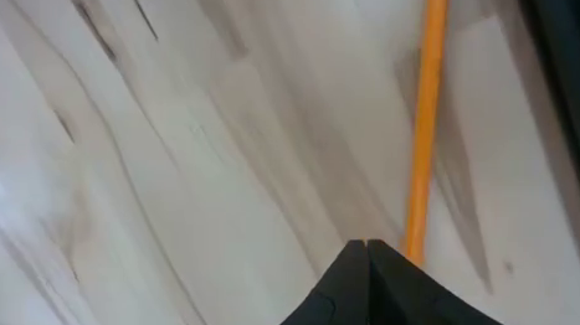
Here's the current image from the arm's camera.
Looking at this photo, is the pencil at column 427, row 96 or the point at column 132, row 247 farther from where the picture was taken?
The point at column 132, row 247.
What depth does the camera see the point at column 113, row 251 at? Measure in centimetres. Say it as you would aloud.
Nineteen centimetres.
How much distance separates the camera from the point at column 175, row 273? Measure in centimetres. Say it as you would aloud.
Nineteen centimetres.
